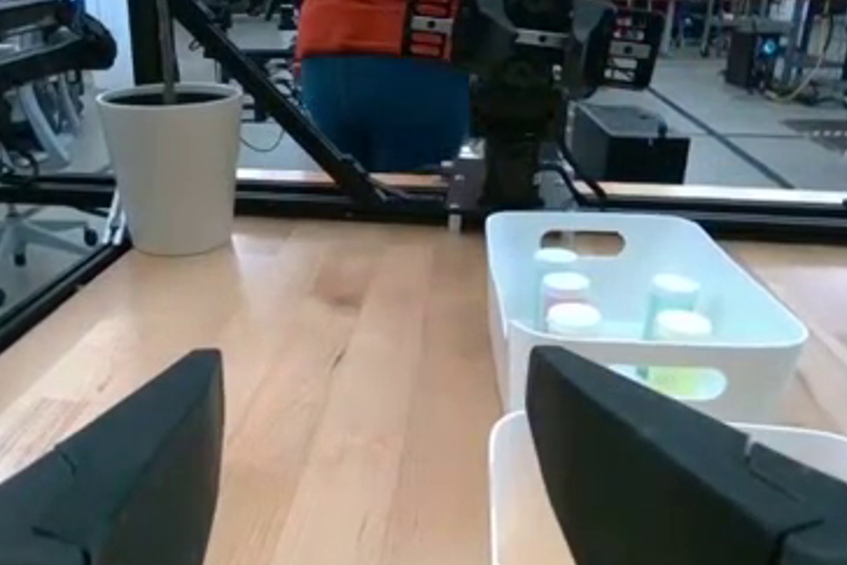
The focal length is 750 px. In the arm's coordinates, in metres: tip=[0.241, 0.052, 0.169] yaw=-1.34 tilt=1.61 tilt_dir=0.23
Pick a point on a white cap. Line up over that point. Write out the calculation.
White cap: pixel (680, 323)
Going straight down, the gripper lands: below the image
Error right in the image ~ 0.196 m
Error up in the image ~ 0.302 m
Image right, in the arm's axes = (cos(yaw), sin(yaw)) = (cos(-1.34), sin(-1.34)) = (0.229, -0.973)
Image up, in the arm's axes = (-sin(yaw), cos(yaw)) = (0.973, 0.229)
Move = error right * image right + error up * image up = 0.196 * (0.229, -0.973) + 0.302 * (0.973, 0.229) = (0.339, -0.122) m
New position = tip + move = (0.241, 0.052) + (0.339, -0.122) = (0.580, -0.070) m
Length of the move = sqrt(0.339**2 + (-0.122)**2) = 0.360 m
Already lined up (within 0.02 m)? 0.360 >= 0.02, so no
